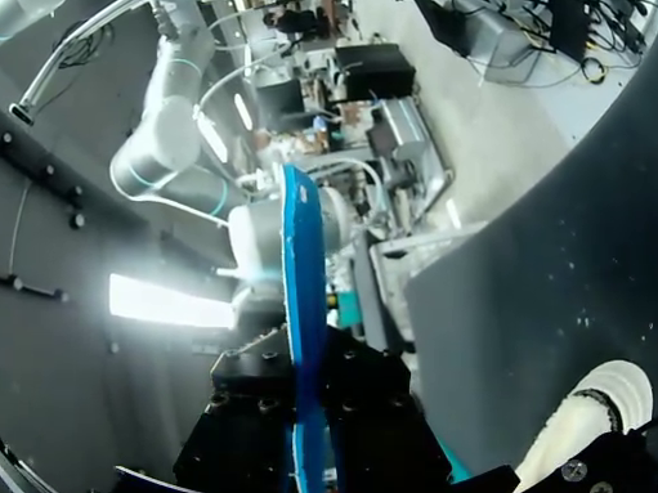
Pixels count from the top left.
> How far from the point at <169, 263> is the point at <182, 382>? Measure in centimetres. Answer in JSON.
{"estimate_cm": 168.0}
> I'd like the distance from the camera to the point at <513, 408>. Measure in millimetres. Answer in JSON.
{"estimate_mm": 215}
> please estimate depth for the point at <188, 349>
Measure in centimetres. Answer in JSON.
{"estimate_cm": 334.1}
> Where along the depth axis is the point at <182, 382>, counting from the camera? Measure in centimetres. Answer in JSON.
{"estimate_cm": 298.1}
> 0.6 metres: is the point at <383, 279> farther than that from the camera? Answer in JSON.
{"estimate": true}
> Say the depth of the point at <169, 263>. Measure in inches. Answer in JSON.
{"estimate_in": 127.8}
